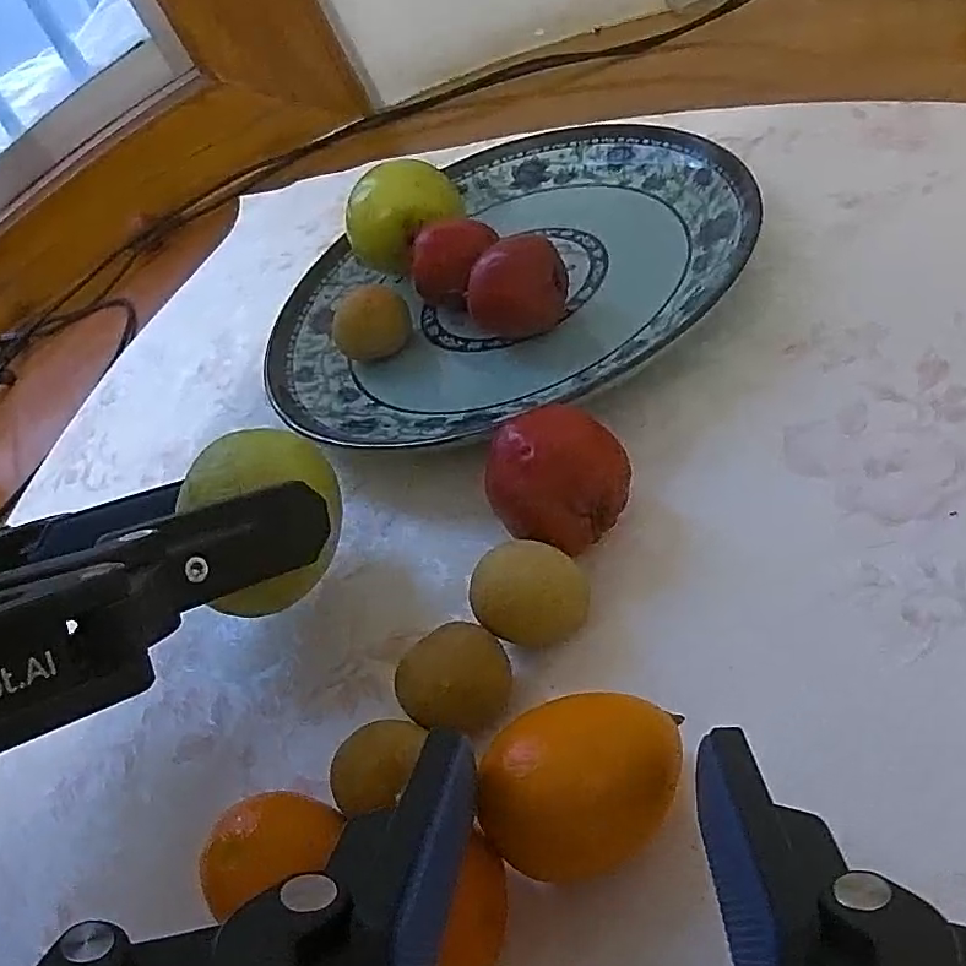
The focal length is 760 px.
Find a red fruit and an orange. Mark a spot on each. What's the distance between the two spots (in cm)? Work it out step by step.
Red fruit: pixel (557, 466), depth ≈ 16.3 cm
Orange: pixel (576, 781), depth ≈ 11.8 cm
Gap in the image plane ≈ 5.6 cm
Depth gap = 16.3 - 11.8 = 4.5 cm
Total distance = √(gap in the image plane² + depth gap²) = √(5.6² + 4.5²) = 7.2 cm
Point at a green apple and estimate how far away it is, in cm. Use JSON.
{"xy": [400, 194], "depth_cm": 23.8}
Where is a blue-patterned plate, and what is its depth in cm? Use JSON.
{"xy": [651, 216], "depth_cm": 24.6}
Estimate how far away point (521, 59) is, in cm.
43.7
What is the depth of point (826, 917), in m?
0.07
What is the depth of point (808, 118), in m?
0.27
